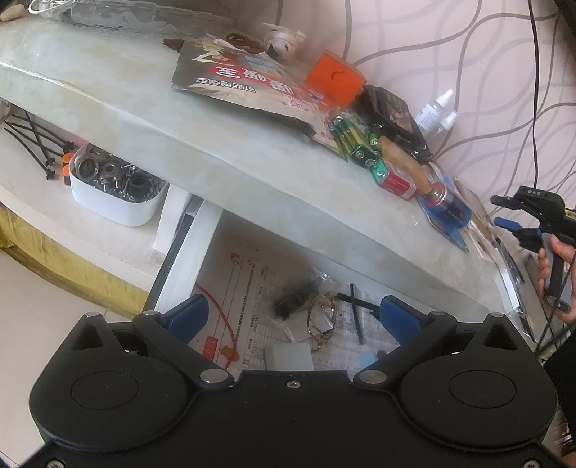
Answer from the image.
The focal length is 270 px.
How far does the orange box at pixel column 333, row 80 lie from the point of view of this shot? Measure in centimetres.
Roughly 32.3 centimetres.
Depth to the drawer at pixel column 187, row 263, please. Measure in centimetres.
Roughly 15.9 centimetres.
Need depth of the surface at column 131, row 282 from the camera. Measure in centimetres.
Roughly 24.0 centimetres.
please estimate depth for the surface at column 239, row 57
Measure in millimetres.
Roughly 225 millimetres.
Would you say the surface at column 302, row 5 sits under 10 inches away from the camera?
No.
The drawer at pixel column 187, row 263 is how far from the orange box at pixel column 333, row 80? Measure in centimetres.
Roughly 30.7 centimetres.
